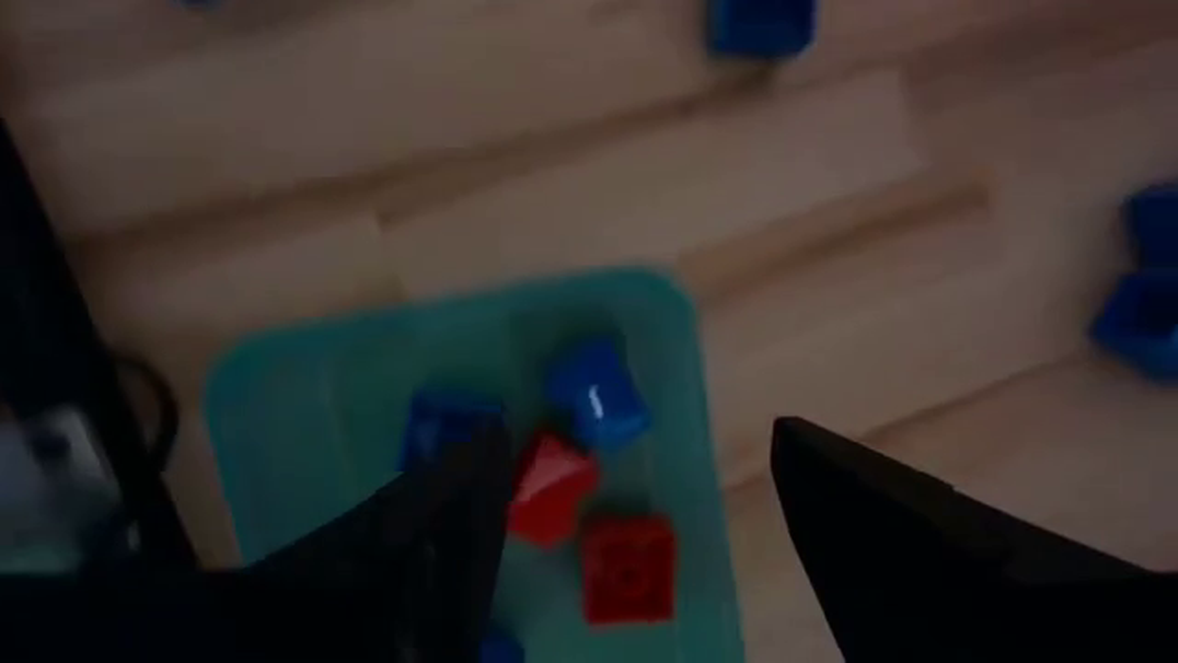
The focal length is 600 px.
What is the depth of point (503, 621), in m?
0.226
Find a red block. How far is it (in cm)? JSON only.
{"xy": [628, 546], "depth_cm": 21.1}
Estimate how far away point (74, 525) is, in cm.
18.5
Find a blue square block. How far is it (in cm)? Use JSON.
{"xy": [1151, 209], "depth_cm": 23.7}
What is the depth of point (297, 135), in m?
0.204
